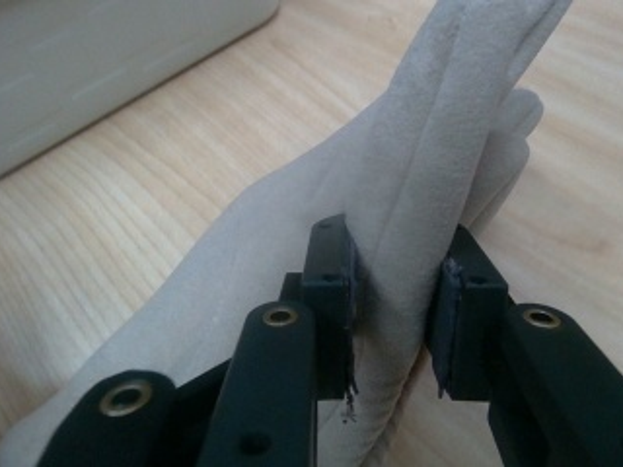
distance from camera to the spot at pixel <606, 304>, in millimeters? It's roughly 147 mm from the lens.
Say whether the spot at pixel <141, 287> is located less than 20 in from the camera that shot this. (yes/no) yes
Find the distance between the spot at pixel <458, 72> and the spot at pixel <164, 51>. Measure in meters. Roughly 0.200 m in a straight line.
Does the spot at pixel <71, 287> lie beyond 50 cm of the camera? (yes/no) no
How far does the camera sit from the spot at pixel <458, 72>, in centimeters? 8.2 cm, roughly.
